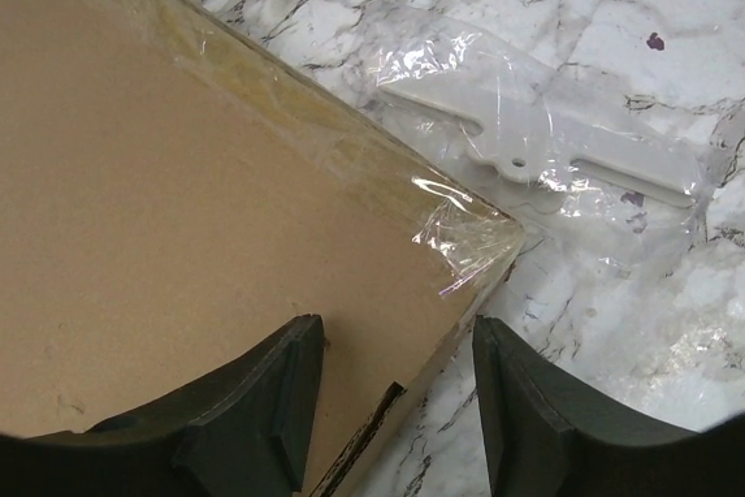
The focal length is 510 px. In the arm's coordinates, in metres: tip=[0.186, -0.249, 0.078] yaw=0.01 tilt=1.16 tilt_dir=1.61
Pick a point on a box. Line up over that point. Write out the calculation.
Box: at (195, 199)
Spot straight below the gripper: (399, 333)
Error right in the picture: about -0.070 m
Error up in the picture: about 0.046 m
Picture right, in the arm's axes = (cos(yaw), sin(yaw)) = (cos(0.01), sin(0.01)) = (1.000, 0.010)
Picture up, in the arm's axes = (-sin(yaw), cos(yaw)) = (-0.010, 1.000)
Move = error right * picture right + error up * picture up = -0.070 * (1.000, 0.010) + 0.046 * (-0.010, 1.000) = (-0.070, 0.045) m
Target = tip + move = (0.186, -0.249) + (-0.070, 0.045) = (0.116, -0.204) m
Length of the move = sqrt((-0.070)^2 + 0.045^2) = 0.083 m
Already lined up (within 0.02 m)? 0.083 >= 0.02, so no
